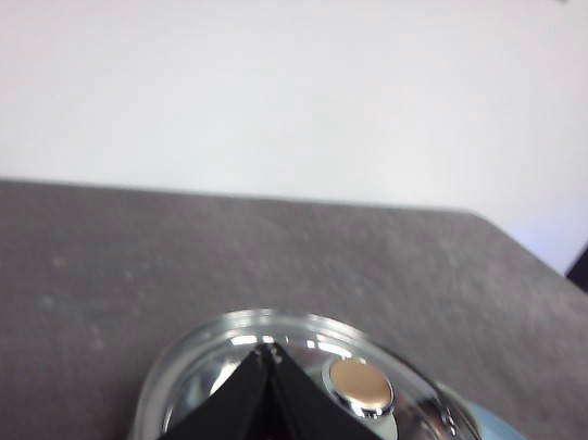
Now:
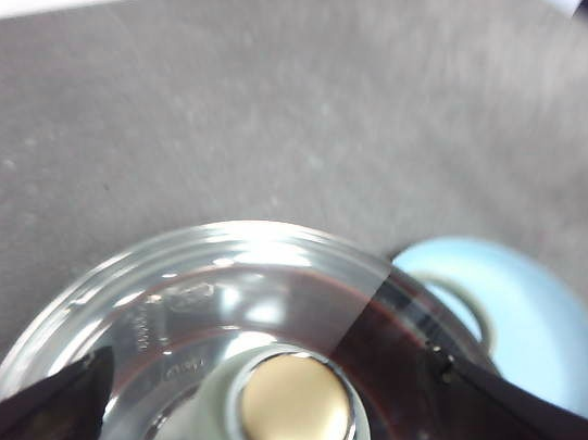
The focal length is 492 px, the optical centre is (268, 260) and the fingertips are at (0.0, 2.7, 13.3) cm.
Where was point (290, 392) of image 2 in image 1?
[356, 379]
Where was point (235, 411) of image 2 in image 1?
[328, 381]
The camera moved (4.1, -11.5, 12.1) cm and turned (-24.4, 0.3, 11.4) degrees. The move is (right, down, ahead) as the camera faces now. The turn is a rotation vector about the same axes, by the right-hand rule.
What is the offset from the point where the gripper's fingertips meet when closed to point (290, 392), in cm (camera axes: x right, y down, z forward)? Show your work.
Match in image 1: (356, 379)
Lens distortion: small
Corrected for the turn = (356, 379) rotated by (24.4, -0.3, -11.4) degrees = (354, 148)
Parallax in y = 148 - 392 = -244 px
Pixels from centre = 148 - 260 = -112 px
Depth = (focal length * move down - pixels from centre * move ahead) / parallax = (492 * (-11.5) - (-112) * 12.1) / (-244) = (-5658 - (-1355.2)) / (-244) = -4302.8 / (-244) = 17.6 cm
Right of the camera = (x - centre x) * depth / focal length = (290 - 268) * 17.6 / 492 = 0.8 cm
Down from the camera = (y - centre y) * depth / focal length = (392 - 260) * 17.6 / 492 = 4.7 cm
Offset = (right, down, depth) - fingertips = (0.8, 4.7, 17.6) - (0.0, 2.7, 13.3) = (0.8, 2.0, 4.3) cm
Would closing now pinch that exact spot? no
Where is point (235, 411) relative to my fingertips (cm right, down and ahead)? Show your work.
Match in image 1: (328, 381)
Lens distortion: small
Corrected for the turn = (328, 381) rotated by (24.4, -0.3, -11.4) degrees = (327, 155)
Parallax in y = 155 - 411 = -256 px
Pixels from centre = 155 - 260 = -105 px
Depth = (focal length * move down - pixels from centre * move ahead) / parallax = (492 * (-11.5) - (-105) * 12.1) / (-256) = (-5658 - (-1270.5)) / (-256) = -4387.5 / (-256) = 17.1 cm
Right of the camera = (x - centre x) * depth / focal length = (235 - 268) * 17.1 / 492 = -1.1 cm
Down from the camera = (y - centre y) * depth / focal length = (411 - 260) * 17.1 / 492 = 5.2 cm
Offset = (right, down, depth) - fingertips = (-1.1, 5.2, 17.1) - (0.0, 2.7, 13.3) = (-1.1, 2.5, 3.8) cm
Would closing now pinch that exact spot? no
